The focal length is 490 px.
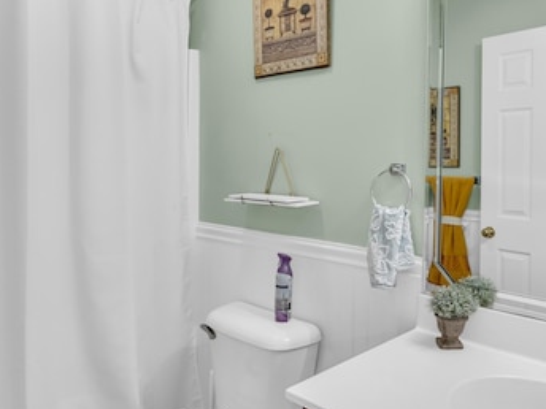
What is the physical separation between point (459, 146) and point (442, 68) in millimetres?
224

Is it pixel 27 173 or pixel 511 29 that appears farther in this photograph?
pixel 27 173

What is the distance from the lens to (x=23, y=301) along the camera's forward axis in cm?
167

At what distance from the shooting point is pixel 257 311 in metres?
1.85

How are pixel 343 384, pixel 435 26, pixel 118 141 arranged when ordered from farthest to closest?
pixel 118 141 → pixel 435 26 → pixel 343 384

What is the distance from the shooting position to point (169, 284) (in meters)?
2.02

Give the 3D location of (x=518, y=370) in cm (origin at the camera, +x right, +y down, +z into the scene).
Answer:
(58, 39, 113)

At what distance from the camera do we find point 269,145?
186 cm

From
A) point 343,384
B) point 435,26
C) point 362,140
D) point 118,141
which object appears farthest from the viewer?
point 118,141

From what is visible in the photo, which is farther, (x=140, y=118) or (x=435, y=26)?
(x=140, y=118)

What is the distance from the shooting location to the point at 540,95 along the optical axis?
1.13 metres

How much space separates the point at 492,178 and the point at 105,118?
1.32 metres

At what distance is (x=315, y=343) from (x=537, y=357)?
2.31 feet

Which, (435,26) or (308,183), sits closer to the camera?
(435,26)

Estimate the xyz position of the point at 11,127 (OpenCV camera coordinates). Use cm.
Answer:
(-81, -25, 164)

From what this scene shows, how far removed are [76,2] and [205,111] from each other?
640 millimetres

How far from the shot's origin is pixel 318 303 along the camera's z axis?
170cm

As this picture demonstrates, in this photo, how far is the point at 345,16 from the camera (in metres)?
1.53

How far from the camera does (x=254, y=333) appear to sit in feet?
5.46

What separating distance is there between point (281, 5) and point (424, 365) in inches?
50.1

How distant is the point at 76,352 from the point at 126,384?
21 centimetres

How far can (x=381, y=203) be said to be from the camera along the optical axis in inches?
58.5

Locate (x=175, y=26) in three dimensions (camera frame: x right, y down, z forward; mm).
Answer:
(-381, -713, 1949)
